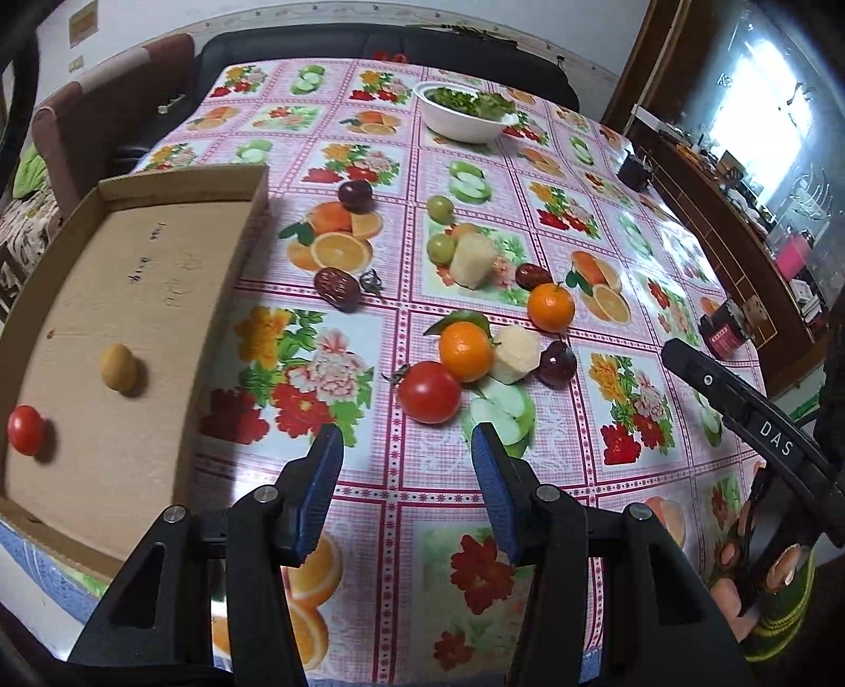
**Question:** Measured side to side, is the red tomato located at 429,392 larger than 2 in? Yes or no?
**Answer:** No.

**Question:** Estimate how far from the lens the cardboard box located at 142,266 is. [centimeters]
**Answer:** Estimated at 18.5 cm.

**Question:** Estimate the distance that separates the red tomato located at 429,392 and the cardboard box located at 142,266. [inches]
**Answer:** They're about 9.2 in apart.

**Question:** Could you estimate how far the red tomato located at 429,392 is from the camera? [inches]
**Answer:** Around 6.2 in.

